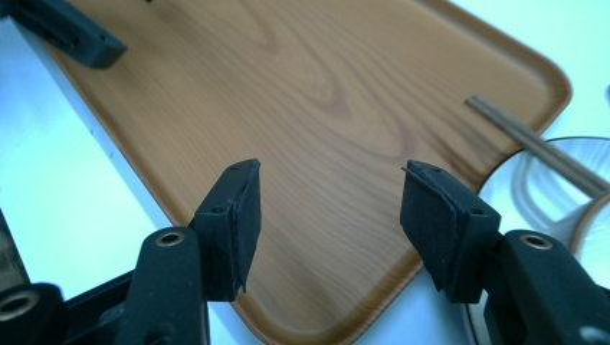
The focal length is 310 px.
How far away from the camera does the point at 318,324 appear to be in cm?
14.0

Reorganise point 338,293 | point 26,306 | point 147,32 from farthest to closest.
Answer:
point 147,32
point 338,293
point 26,306

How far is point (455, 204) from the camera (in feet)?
0.252

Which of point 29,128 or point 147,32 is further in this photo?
point 147,32

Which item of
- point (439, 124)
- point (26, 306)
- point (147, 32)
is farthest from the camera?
point (147, 32)

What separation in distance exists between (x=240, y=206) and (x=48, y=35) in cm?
14.8

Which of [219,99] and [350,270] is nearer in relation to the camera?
[350,270]

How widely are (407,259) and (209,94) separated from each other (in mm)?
156

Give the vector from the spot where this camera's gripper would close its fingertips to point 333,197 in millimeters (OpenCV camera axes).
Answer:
(7, 5, 59)

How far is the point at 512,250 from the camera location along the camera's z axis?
6.5 centimetres

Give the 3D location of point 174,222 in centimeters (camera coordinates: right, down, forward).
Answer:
(-6.3, 2.4, 15.2)

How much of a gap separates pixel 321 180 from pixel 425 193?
3.57 inches

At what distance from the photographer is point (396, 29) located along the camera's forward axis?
9.69 inches

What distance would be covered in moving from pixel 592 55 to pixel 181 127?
318 mm

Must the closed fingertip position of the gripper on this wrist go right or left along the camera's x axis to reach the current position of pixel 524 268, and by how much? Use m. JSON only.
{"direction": "right", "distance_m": 0.034}

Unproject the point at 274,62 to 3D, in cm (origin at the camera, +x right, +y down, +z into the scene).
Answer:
(-2.1, -7.9, 22.1)

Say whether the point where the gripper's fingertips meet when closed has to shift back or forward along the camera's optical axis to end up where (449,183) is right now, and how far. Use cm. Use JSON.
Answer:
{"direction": "back", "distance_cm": 2.6}

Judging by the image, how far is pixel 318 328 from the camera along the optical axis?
139 millimetres

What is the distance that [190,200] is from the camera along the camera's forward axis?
0.167m

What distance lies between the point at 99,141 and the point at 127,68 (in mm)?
59

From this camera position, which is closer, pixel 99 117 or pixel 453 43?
pixel 99 117

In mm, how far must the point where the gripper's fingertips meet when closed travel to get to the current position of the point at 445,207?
43

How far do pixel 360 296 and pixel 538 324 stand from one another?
0.101 m

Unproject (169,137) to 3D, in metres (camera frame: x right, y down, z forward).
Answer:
(-0.080, -0.022, 0.186)

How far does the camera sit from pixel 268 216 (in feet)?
0.541

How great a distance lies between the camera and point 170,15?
24.0 cm

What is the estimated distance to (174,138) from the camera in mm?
185
